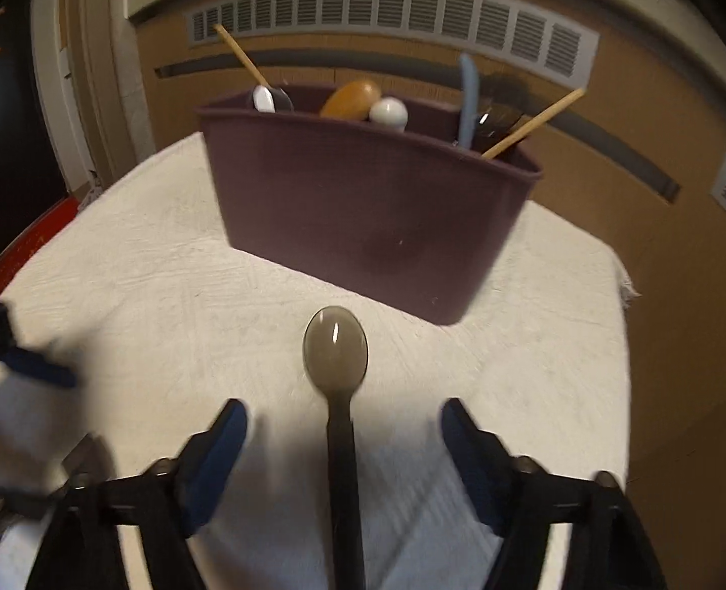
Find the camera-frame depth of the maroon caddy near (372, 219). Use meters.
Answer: 0.149 m.
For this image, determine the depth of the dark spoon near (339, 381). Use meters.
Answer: 0.145 m.
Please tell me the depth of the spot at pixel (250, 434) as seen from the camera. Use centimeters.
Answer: 12.8 cm.
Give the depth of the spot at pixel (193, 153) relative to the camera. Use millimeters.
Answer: 323 mm.
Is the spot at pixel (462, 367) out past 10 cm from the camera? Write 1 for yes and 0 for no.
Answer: 1
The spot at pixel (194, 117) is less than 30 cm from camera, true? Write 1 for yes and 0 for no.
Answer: 0
